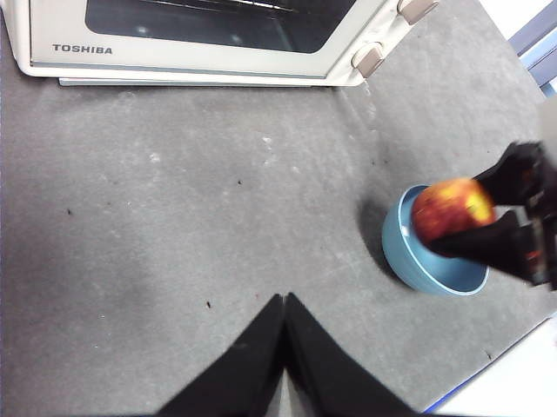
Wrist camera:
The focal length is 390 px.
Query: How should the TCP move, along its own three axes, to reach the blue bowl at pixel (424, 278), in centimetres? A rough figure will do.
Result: Right 13 centimetres, down 12 centimetres, forward 22 centimetres.
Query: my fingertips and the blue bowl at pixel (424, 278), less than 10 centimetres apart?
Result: No.
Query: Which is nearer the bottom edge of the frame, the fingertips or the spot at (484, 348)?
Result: The spot at (484, 348).
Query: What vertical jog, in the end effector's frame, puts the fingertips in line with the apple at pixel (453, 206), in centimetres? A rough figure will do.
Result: Down 5 centimetres.
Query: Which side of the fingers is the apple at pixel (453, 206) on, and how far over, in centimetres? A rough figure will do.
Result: Right 15 centimetres.
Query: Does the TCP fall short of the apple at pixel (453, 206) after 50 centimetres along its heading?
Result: No.
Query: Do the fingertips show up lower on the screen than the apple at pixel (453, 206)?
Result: Yes.
